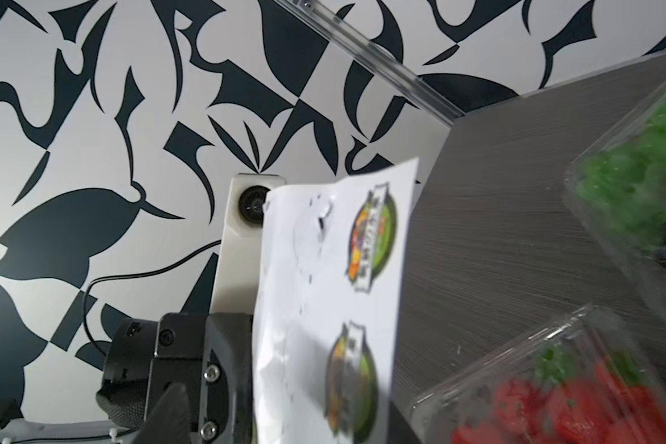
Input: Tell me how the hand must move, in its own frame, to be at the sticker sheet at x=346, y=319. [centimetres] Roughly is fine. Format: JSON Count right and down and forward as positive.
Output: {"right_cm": 1, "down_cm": -4, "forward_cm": -1}
